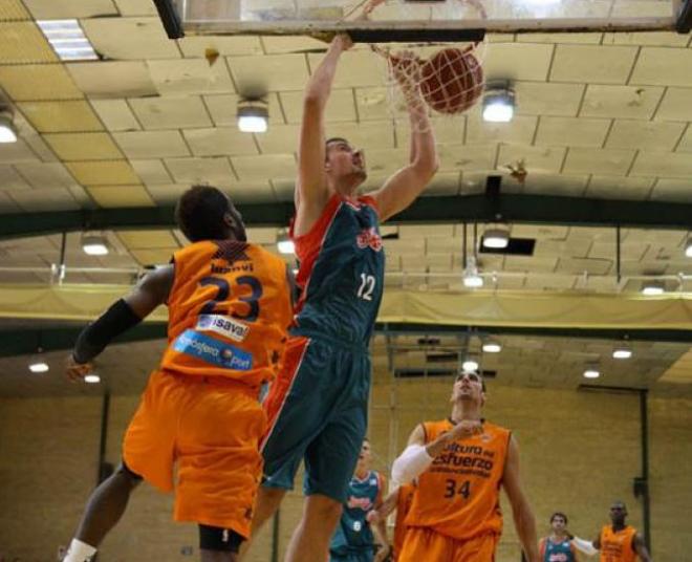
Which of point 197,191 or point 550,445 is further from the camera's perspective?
point 550,445

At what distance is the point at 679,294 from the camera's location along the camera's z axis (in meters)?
14.1

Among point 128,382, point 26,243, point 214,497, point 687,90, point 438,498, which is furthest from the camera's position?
point 128,382

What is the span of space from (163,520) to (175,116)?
15065 mm

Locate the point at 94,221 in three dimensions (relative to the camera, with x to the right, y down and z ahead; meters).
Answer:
(-3.70, -0.87, 15.80)

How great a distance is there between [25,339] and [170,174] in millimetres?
7871

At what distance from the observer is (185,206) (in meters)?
4.08

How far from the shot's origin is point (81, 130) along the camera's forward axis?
42.9 feet

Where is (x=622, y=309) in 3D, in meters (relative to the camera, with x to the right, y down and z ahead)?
(3.62, 0.38, 14.05)

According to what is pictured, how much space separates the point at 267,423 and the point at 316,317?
0.47 metres

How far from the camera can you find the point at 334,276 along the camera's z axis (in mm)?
4375

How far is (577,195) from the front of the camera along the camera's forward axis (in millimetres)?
15047

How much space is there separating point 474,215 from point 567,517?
11689 millimetres

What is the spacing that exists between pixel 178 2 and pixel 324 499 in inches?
95.7

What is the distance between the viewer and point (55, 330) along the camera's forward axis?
68.4ft

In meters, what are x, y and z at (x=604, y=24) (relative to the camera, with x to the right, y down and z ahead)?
(1.16, -1.15, 4.82)

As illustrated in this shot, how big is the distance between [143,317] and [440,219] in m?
11.7

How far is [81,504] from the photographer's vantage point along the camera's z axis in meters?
26.1

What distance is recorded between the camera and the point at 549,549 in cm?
1820

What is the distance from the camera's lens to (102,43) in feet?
36.0

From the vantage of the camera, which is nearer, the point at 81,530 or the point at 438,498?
the point at 81,530

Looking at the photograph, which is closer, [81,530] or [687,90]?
[81,530]

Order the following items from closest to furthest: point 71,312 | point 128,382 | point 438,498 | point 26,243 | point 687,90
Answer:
point 438,498 → point 687,90 → point 71,312 → point 26,243 → point 128,382
